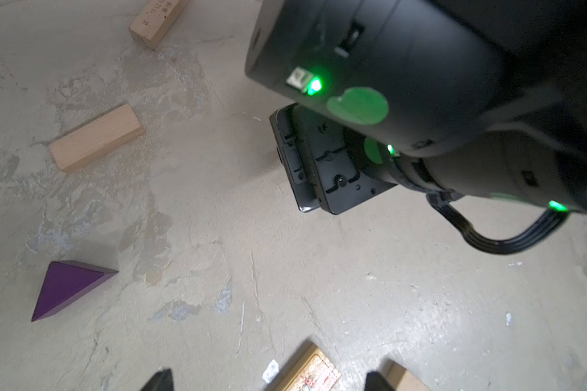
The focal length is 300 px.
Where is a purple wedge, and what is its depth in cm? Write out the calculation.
Location: (68, 289)
Edges: (52, 261), (77, 299)
Apparent size = √((77 - 52)² + (299 - 261)²) = 45 px
True size ≈ 3.2 cm
Depth = focal length · true size / apparent size = 300 · 3.2 / 45 = 21.3 cm
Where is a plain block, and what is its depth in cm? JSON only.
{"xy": [96, 138], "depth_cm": 26.3}
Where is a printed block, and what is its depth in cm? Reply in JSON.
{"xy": [302, 390], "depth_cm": 23.9}
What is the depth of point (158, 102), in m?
0.291
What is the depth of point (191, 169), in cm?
28.0
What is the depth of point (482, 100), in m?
0.070
